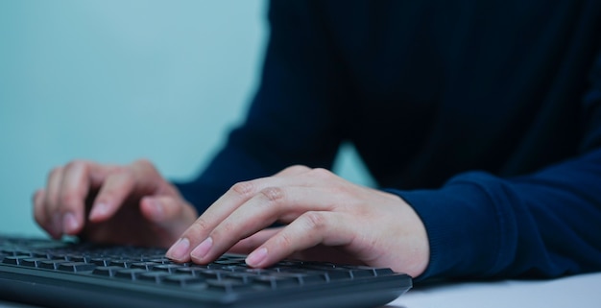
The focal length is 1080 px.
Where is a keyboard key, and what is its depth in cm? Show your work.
Position in the image: (182, 280)
Edges: (162, 279), (204, 281)
Size in the image = sqrt((204 - 162)^2 + (281 - 279)^2) = 42 px
Actual size ≈ 2.6 cm
Distance = focal length * actual size / size in the image = 1080 * 2.6 / 42 = 66.9 cm
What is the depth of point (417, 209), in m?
0.825
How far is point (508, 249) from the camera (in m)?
0.843
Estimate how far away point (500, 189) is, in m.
0.864
